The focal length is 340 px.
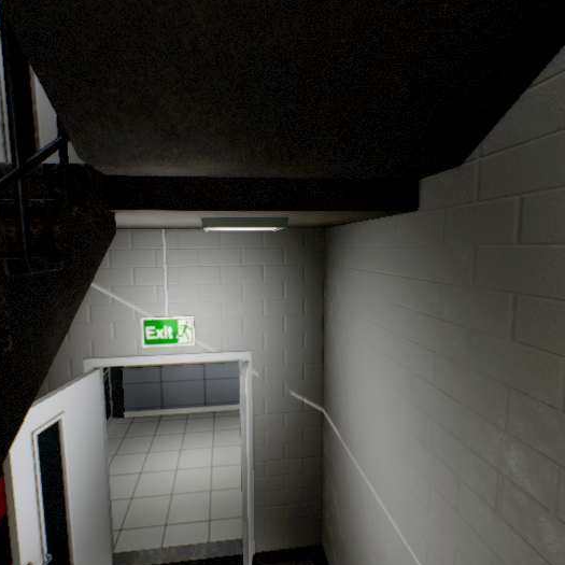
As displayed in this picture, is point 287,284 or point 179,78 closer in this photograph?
point 179,78

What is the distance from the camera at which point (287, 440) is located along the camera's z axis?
3.51m

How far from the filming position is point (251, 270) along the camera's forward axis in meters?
3.27

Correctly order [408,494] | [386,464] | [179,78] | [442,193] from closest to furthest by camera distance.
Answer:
[179,78] → [442,193] → [408,494] → [386,464]

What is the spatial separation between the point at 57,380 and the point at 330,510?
113 inches

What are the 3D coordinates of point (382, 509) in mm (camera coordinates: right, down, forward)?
(642, 1475, 2266)

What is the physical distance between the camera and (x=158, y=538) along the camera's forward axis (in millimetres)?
3697

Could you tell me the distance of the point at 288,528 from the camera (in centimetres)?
362

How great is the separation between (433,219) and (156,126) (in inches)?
50.2

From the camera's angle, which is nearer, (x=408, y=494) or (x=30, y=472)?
(x=408, y=494)

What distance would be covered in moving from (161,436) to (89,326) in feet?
11.4

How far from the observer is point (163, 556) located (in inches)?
137

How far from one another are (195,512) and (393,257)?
3.94 metres

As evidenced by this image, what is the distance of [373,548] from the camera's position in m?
2.41

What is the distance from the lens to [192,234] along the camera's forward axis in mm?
3140

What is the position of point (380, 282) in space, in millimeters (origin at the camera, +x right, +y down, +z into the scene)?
(614, 0, 2227)

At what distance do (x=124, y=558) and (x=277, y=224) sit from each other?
3.83 meters

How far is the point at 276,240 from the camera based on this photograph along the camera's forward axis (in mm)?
3286

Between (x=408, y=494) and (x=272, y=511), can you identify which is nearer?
(x=408, y=494)

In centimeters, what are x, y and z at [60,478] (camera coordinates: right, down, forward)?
(-175, 154, 260)

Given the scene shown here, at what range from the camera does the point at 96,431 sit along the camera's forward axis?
3.01m

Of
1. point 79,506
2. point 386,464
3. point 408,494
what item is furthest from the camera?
point 79,506

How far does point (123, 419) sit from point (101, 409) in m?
3.71
